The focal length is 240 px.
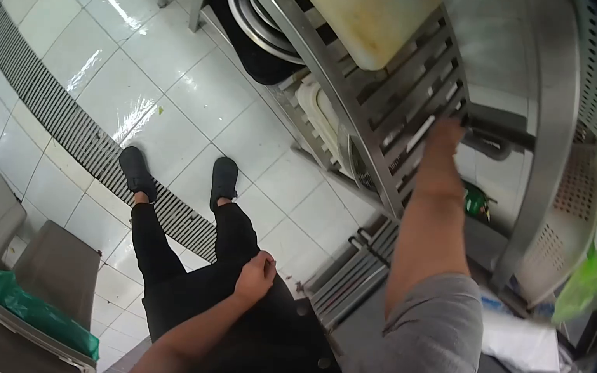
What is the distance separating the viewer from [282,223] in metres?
1.354

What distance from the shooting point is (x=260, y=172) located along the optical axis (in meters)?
1.176

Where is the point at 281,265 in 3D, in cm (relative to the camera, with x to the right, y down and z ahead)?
(-10.4, 52.8, 153.3)

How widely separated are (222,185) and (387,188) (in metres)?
0.784

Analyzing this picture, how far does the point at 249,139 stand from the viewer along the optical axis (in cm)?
108.9

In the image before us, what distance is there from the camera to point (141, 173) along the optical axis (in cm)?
88.6

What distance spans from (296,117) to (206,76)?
458 mm

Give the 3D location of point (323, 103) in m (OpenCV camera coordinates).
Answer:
(0.067, -0.215, 0.596)

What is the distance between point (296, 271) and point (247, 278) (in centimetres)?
120.1

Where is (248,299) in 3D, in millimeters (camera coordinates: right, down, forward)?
(-107, 256, 488)

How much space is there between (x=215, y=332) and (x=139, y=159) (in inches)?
32.90

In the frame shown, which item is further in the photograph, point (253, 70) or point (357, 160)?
point (357, 160)

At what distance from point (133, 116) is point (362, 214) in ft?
5.143

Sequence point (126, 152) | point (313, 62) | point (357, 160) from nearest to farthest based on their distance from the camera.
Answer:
point (313, 62) < point (357, 160) < point (126, 152)

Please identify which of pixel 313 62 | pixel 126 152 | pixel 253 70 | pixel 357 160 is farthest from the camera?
pixel 126 152

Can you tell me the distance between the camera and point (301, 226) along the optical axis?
4.788 ft

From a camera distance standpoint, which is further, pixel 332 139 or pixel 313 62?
pixel 332 139

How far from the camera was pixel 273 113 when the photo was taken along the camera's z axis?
3.571 ft

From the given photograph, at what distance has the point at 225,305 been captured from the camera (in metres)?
0.451

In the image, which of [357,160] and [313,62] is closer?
[313,62]

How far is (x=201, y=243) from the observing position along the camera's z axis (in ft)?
3.955

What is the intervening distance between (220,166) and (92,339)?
96.2 centimetres

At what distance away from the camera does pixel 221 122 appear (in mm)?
1000
